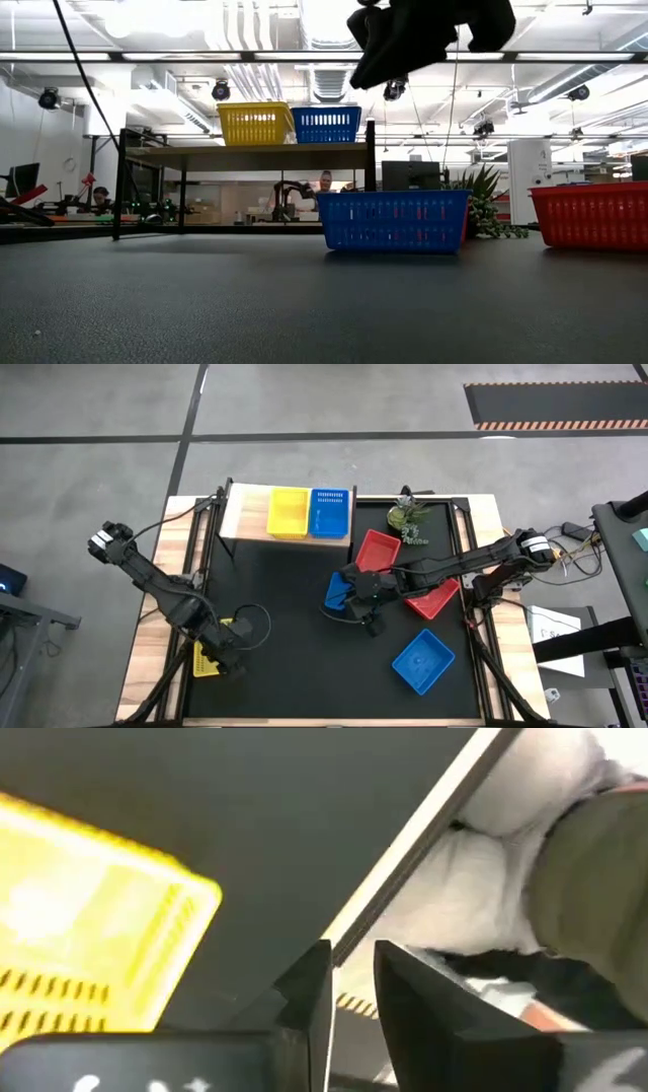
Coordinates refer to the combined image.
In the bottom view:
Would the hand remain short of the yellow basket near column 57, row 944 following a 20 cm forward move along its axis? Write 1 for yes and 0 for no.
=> 0
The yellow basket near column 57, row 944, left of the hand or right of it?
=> Left.
